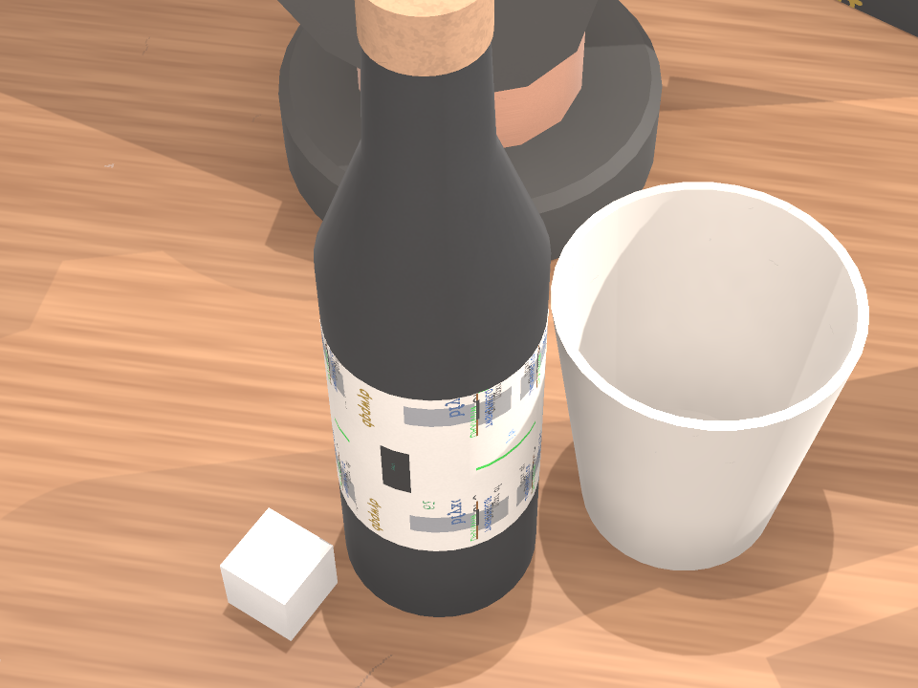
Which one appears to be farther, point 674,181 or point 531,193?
point 674,181

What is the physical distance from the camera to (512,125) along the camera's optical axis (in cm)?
60.1

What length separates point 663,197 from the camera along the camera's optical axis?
0.515 m

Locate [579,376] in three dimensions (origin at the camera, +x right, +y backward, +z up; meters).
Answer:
(0.033, -0.481, -0.009)

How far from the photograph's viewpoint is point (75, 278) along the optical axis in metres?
0.621

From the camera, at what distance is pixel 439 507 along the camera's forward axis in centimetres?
48.9

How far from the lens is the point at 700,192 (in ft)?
1.690

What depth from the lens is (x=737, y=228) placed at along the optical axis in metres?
0.522

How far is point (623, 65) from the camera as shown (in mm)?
633

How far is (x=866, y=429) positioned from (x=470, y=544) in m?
0.152

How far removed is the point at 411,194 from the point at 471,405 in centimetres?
6.9

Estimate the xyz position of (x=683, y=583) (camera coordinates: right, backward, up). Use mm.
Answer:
(69, -546, -74)

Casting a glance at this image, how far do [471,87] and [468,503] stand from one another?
0.143m

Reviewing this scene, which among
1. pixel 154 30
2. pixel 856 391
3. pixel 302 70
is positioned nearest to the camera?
pixel 856 391

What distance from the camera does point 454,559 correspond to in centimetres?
51.3

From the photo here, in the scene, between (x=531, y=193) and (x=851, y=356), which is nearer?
(x=851, y=356)

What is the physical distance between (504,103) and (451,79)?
213mm
